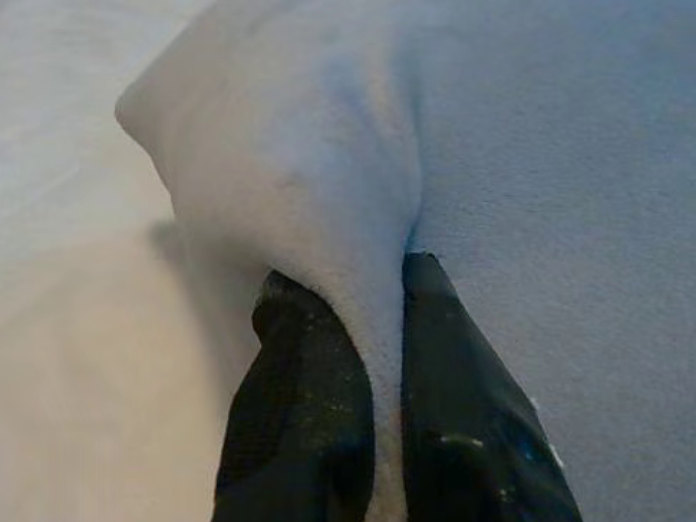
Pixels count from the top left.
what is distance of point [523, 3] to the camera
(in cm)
13.8
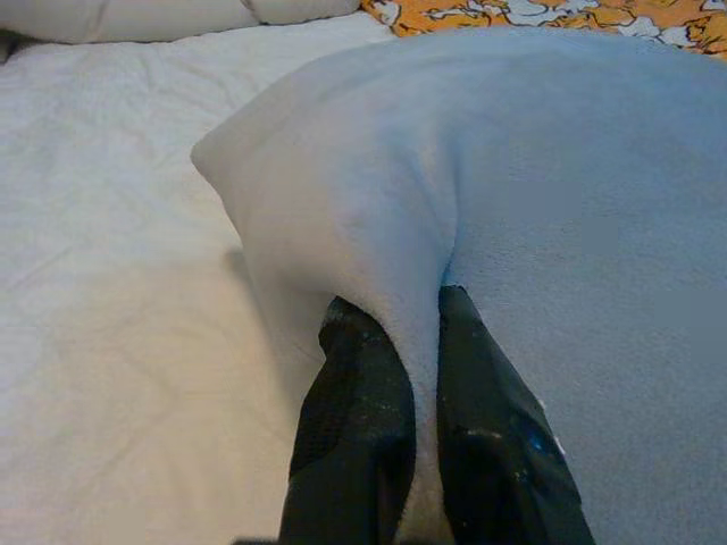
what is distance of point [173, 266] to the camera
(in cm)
41.4
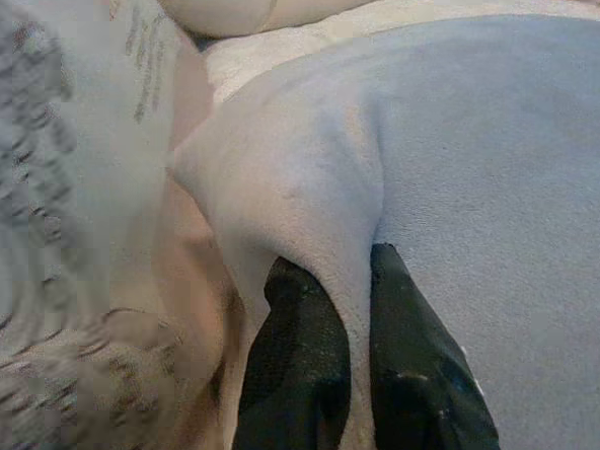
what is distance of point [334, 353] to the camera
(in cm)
6.3
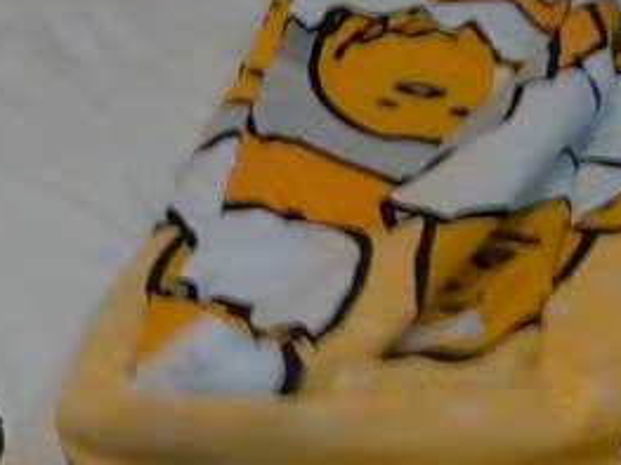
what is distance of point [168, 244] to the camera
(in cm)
38.6
